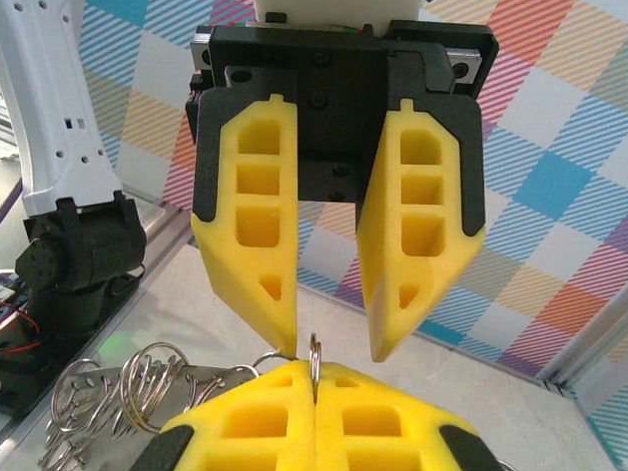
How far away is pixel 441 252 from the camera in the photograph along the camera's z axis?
97 millimetres

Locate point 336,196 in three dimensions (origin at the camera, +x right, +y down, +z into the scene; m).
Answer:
(0.009, -0.016, 0.160)

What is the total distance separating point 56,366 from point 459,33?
0.401m

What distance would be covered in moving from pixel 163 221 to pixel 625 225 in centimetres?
73.5

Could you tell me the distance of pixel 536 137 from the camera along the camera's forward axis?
1.887 feet

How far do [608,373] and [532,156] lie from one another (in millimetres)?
412

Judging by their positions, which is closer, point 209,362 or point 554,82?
point 209,362

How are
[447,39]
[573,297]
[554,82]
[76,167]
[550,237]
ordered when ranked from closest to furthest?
1. [447,39]
2. [76,167]
3. [554,82]
4. [550,237]
5. [573,297]

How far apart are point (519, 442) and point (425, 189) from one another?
0.569m

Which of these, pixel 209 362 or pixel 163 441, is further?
pixel 209 362

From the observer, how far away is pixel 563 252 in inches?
25.70

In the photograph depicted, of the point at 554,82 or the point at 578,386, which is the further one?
the point at 578,386

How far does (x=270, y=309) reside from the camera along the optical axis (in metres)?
0.090

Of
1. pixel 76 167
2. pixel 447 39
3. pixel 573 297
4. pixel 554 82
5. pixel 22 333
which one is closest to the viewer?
pixel 447 39

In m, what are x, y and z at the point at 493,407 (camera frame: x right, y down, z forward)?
(0.261, 0.250, 0.568)

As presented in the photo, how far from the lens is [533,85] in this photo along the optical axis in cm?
54.5

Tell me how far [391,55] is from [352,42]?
12 millimetres

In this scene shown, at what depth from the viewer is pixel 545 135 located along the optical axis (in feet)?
1.882

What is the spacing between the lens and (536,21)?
0.513 meters

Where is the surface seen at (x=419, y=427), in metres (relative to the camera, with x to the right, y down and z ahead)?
(0.017, 0.031, 0.063)

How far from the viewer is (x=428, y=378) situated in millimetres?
562

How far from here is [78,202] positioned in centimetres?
31.4

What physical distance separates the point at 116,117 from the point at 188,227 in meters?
0.204
